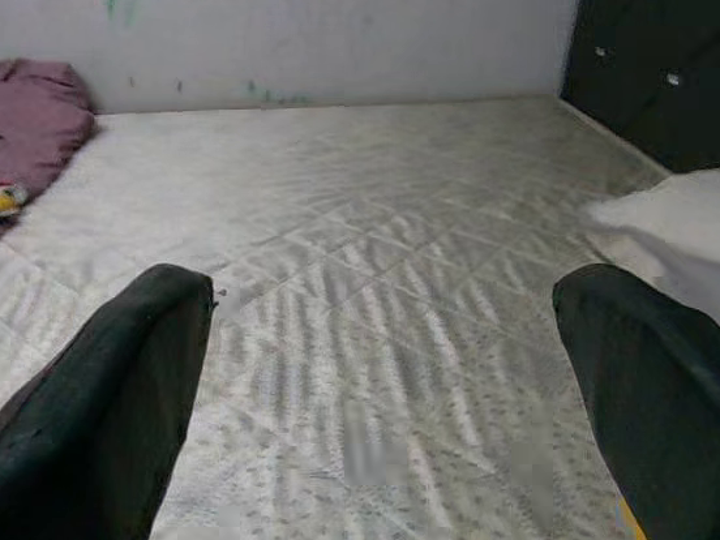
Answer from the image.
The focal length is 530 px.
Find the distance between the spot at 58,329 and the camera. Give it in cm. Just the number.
66.2

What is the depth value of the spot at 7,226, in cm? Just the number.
86.2

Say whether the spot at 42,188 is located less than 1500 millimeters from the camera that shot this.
yep

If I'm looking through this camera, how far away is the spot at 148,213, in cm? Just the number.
89.9

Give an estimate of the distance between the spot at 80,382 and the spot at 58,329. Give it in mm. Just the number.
697

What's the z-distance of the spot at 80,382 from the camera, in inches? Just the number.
2.4

